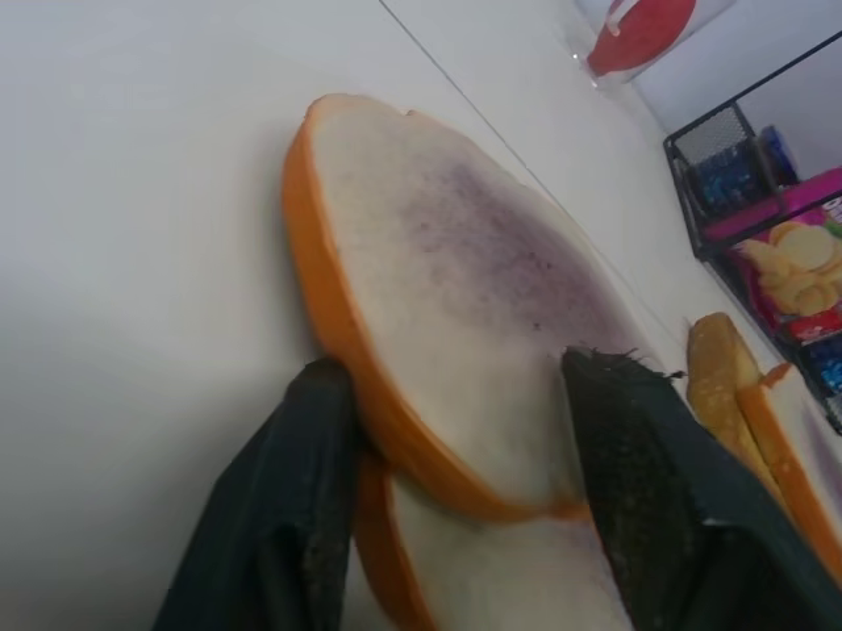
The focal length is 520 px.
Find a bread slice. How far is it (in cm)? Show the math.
Position in the image: (451, 283)
Endpoints: (339, 94), (571, 501)
Size in the image = √((571 - 339)² + (501 - 94)²) = 468 px
Physical size ≈ 10.1 cm
Distance from the camera = focal length · physical size / size in the image = 520 · 10.1 / 468 = 11.2 cm
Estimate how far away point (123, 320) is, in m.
0.079
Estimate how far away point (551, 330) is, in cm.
12.6
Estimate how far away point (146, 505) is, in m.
0.070
